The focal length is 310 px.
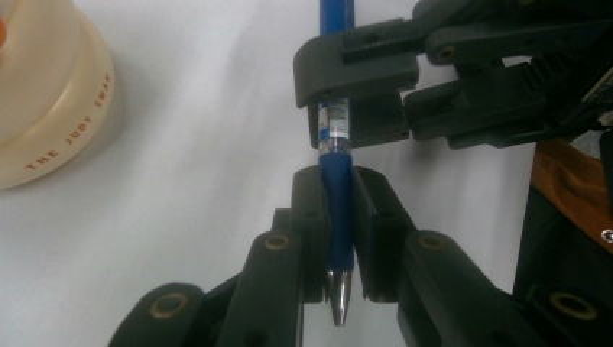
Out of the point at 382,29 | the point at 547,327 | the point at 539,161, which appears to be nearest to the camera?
the point at 547,327

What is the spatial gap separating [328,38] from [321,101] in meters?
0.02

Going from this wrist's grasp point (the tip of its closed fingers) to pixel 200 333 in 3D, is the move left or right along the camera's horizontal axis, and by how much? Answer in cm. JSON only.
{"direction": "left", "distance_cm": 2.9}

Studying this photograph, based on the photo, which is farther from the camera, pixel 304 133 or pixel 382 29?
pixel 304 133

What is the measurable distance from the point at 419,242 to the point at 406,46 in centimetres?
5.2

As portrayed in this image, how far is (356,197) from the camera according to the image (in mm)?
88

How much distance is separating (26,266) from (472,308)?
6.87 inches

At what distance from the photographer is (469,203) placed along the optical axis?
7.13 inches

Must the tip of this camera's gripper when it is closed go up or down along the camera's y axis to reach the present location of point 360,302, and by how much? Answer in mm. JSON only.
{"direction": "down", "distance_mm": 57}

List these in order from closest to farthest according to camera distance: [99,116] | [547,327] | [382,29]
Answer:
[547,327], [382,29], [99,116]

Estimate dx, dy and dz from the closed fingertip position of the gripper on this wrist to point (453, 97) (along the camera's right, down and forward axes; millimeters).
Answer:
(53, -40, 19)

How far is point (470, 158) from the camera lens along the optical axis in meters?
0.19

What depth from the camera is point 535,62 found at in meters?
0.12

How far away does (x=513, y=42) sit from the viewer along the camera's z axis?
0.09 meters

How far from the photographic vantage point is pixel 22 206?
144 millimetres

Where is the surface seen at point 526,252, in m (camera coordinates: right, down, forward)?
(0.162, 0.058, 0.229)

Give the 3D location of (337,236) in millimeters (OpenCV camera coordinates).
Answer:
(9, 17, 88)

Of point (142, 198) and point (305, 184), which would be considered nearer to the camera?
point (305, 184)

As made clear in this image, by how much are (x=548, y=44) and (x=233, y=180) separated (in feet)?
0.45

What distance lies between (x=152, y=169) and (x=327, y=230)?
11.8 cm

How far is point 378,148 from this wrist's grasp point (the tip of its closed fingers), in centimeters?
7.8

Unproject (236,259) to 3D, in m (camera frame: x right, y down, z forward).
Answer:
(-0.034, 0.042, 0.152)

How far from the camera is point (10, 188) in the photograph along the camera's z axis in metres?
0.14

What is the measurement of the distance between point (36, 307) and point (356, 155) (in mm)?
165

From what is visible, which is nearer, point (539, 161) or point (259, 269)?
point (259, 269)

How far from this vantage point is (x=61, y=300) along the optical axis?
0.14m

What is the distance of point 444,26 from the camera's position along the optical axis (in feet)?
0.31
